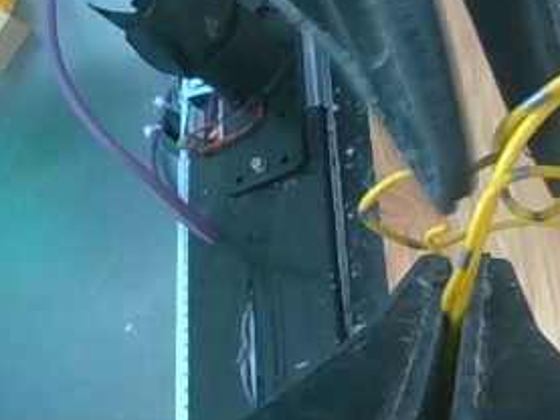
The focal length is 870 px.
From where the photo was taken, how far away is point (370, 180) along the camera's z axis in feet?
1.930

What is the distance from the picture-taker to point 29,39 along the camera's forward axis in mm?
911

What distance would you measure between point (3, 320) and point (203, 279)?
8.13 inches

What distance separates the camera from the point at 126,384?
64.7 cm

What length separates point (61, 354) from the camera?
70.2 centimetres

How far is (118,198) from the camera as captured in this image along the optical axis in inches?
28.86

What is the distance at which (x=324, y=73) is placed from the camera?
2.149ft

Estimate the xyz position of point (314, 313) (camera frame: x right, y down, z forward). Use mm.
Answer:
(24, 67, 570)

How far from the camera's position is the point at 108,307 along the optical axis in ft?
2.264

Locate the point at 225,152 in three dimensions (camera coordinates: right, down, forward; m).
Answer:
(-0.037, -0.043, 0.672)

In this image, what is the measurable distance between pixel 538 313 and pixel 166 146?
0.353 meters

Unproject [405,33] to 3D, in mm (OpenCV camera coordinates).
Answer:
(15, -21, 104)

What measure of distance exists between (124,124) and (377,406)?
701 millimetres

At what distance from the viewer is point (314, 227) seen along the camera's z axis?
59.7 centimetres

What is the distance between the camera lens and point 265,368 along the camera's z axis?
1.888 ft
